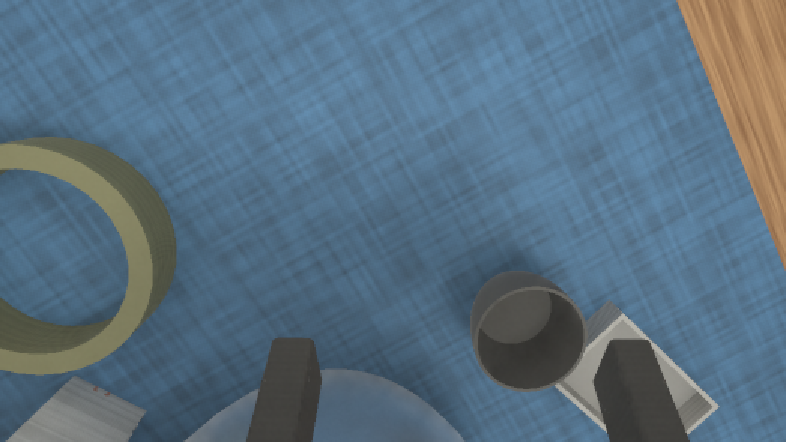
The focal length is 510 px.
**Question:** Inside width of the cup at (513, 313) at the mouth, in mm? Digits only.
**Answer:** 44

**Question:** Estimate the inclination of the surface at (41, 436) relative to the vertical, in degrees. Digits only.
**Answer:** 0

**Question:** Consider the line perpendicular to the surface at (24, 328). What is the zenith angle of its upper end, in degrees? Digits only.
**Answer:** 90

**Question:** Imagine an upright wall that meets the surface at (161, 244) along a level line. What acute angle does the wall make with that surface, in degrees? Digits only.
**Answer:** 0

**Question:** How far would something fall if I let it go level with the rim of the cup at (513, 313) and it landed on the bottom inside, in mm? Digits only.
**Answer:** 29

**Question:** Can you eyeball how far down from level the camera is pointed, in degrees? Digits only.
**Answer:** 74

